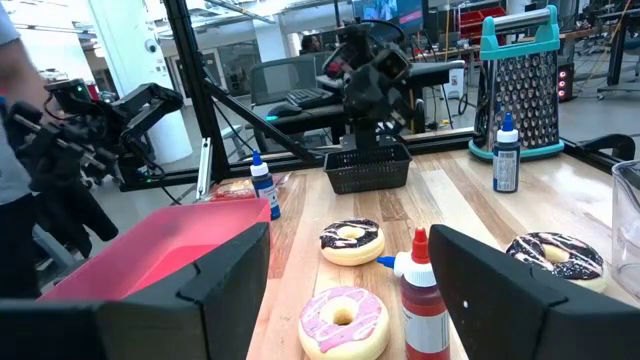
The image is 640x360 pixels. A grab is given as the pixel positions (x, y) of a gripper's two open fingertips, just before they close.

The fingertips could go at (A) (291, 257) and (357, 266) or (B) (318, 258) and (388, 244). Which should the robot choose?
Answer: B

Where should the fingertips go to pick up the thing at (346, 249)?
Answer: [[318, 252], [387, 243]]

